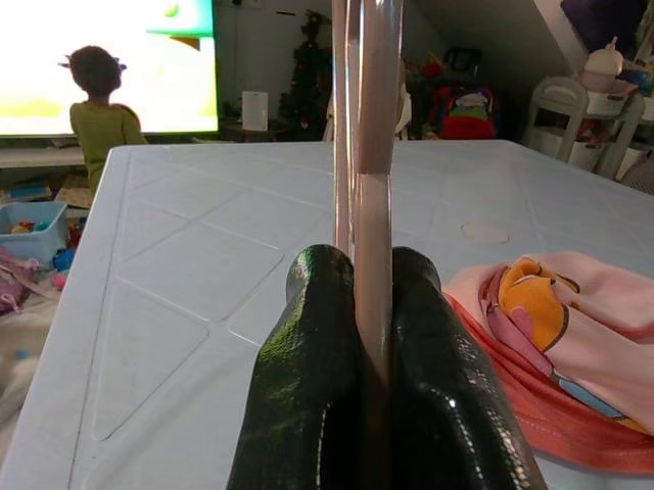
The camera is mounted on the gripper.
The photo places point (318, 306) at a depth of 6.8 centimeters.
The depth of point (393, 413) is 6.3 centimeters.
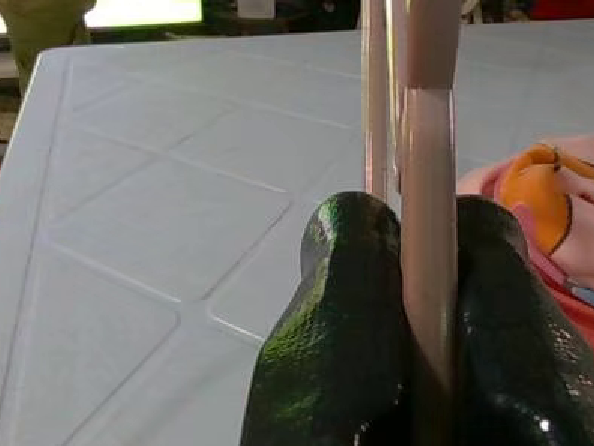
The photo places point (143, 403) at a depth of 23.5 centimeters.
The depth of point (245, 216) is 35.1 centimeters.
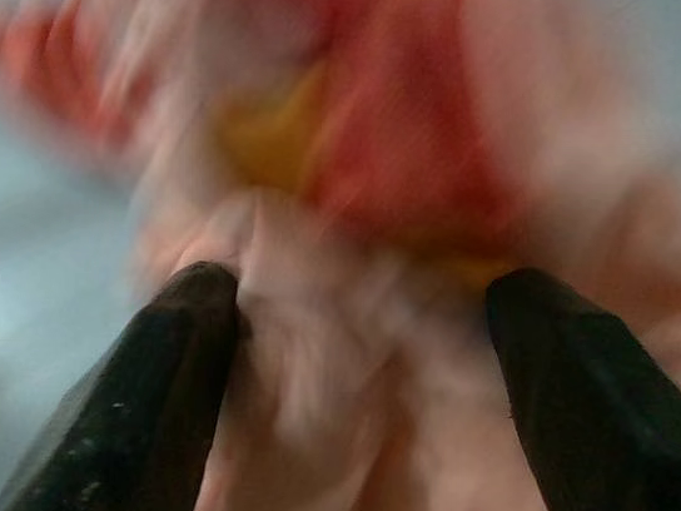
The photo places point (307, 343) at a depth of 8.9 centimeters.
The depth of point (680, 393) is 6.3 centimeters.
